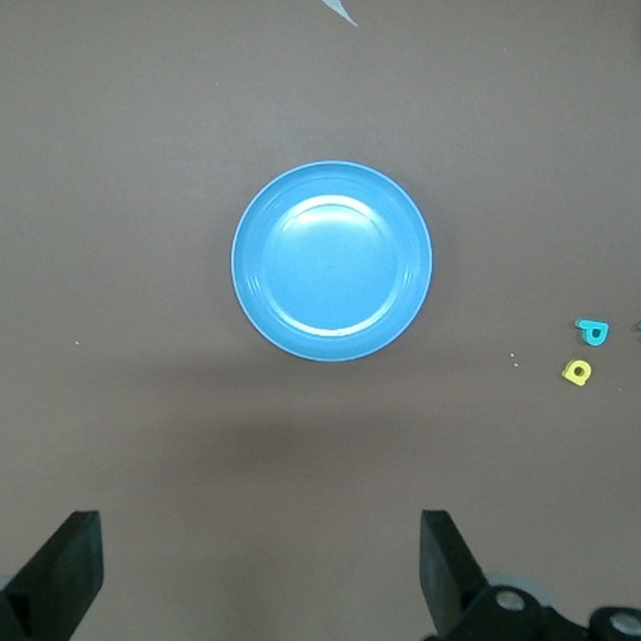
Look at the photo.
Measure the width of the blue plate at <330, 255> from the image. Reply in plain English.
For the blue plate at <330, 255>, the width is 19.6 centimeters.
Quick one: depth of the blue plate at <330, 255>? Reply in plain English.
In this image, the depth of the blue plate at <330, 255> is roughly 55.0 centimeters.
